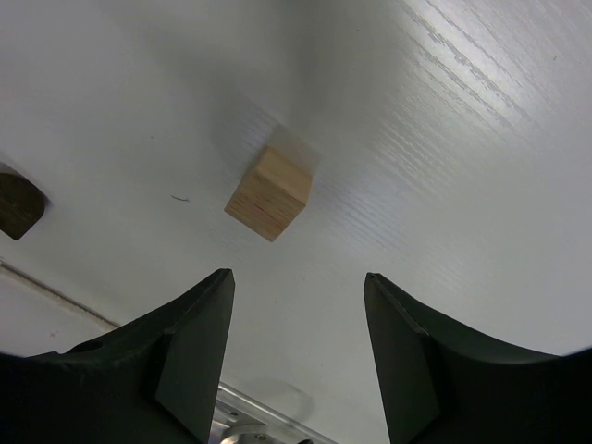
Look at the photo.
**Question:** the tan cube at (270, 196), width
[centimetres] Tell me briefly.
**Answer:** The tan cube at (270, 196) is approximately 3.0 centimeters in width.

